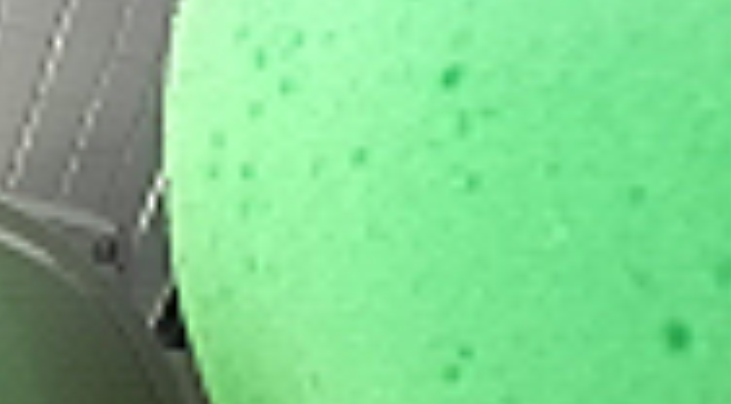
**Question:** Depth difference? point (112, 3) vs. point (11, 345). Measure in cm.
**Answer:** approx. 80.3 centimeters

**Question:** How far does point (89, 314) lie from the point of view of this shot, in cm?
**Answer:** approx. 15.9 centimeters

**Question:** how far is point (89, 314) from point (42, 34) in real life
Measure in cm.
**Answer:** approx. 87.8 centimeters

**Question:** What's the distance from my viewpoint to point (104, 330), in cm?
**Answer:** approx. 15.9 centimeters

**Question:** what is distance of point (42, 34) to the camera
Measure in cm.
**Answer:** approx. 92.0 centimeters

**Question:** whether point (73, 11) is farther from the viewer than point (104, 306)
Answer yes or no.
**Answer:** yes

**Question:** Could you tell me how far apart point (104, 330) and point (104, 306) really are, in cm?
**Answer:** approx. 0.6 centimeters

